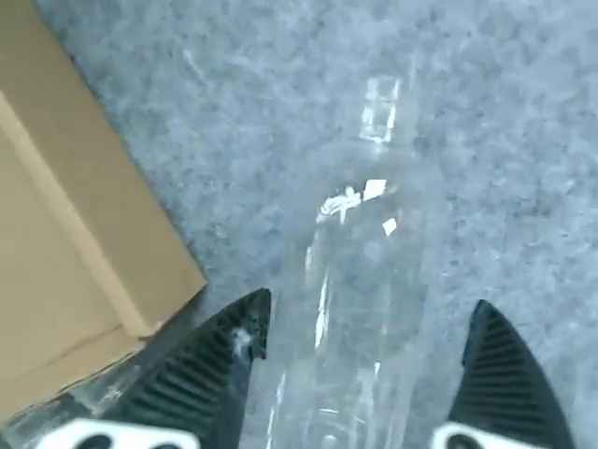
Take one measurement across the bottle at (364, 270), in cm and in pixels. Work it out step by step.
True size ≈ 4.3 cm
Edge pixels: (289, 257), (423, 281)
Size in pixels = √((423 - 289)² + (281 - 257)²) = 136 px
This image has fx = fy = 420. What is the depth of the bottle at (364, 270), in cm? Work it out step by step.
Depth = focal length × true size / size in pixels = 420 × 4.3 / 136 = 13.3 cm
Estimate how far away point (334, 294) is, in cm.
13.7
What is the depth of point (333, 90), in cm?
12.3
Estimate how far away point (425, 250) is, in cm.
12.9
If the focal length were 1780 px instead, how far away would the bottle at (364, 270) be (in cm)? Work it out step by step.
Depth = focal length × true size / size in pixels = 1780 × 4.3 / 136 = 56.3 cm
